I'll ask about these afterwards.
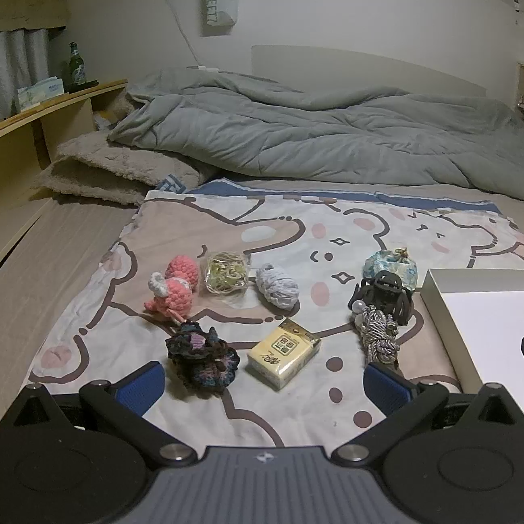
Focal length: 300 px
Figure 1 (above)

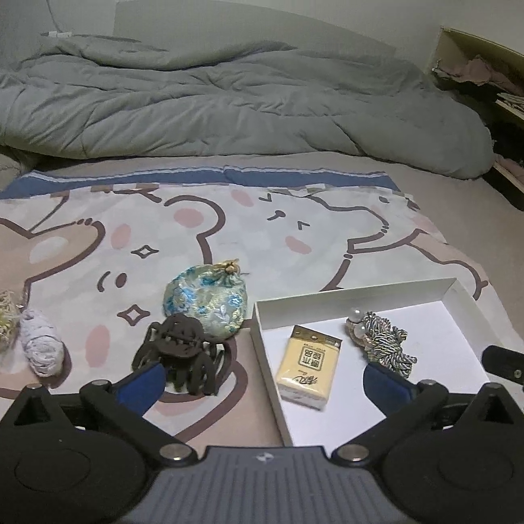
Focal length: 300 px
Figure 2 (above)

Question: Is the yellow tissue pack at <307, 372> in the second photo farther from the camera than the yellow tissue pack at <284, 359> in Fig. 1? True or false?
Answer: false

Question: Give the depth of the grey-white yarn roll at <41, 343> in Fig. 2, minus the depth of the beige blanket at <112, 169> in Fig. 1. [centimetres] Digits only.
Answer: -41.1

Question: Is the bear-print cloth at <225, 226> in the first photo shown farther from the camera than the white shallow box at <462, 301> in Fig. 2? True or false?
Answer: true

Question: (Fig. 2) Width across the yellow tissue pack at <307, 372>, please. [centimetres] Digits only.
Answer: 5.4

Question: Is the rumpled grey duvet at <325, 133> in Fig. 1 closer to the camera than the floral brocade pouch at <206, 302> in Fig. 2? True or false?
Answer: false

